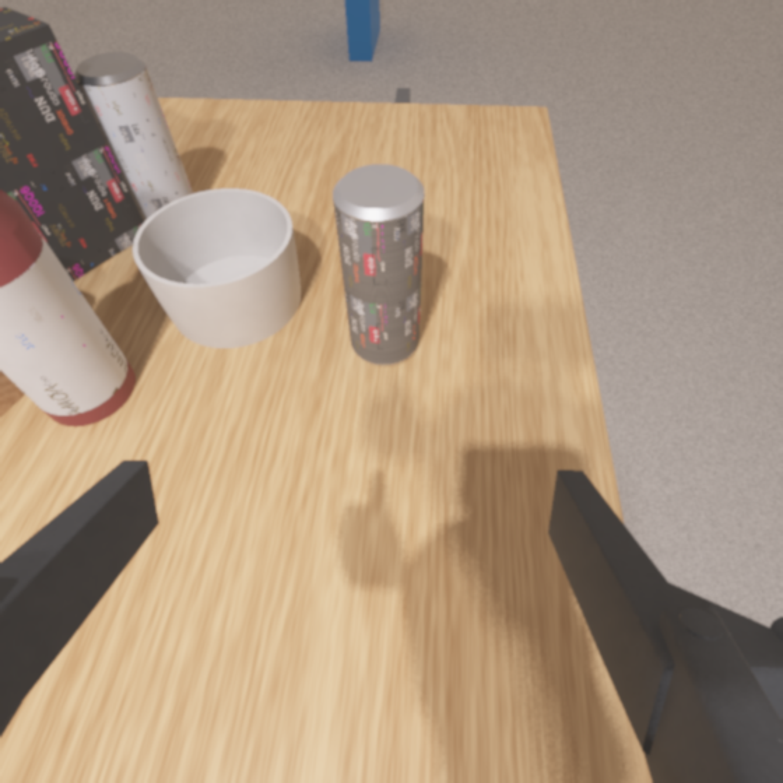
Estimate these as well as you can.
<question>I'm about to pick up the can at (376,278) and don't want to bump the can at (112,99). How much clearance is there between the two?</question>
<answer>8.6 in</answer>
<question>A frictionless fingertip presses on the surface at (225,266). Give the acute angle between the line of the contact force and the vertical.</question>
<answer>1°</answer>
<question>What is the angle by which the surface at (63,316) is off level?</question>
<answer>90°</answer>
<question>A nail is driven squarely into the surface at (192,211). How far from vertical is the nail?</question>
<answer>88°</answer>
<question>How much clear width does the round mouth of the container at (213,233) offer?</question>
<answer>4.3 in</answer>
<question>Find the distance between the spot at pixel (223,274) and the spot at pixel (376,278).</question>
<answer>7.5 in</answer>
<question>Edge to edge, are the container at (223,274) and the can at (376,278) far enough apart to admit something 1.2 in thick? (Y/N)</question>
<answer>Y</answer>
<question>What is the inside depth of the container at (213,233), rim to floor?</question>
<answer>2.4 in</answer>
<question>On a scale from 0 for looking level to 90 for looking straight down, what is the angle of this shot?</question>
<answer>54°</answer>
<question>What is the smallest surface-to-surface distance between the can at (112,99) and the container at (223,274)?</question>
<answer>2.5 in</answer>
